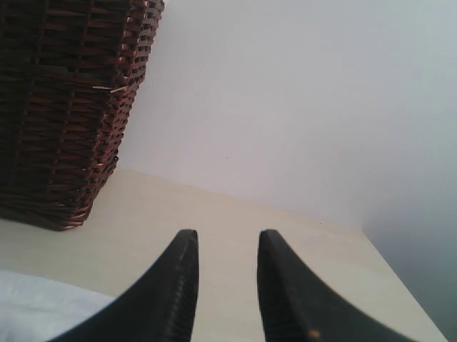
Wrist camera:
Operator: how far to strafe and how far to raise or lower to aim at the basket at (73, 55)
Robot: Left by 16.3cm, then up by 4.1cm
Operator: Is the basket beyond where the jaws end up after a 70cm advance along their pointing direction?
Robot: No
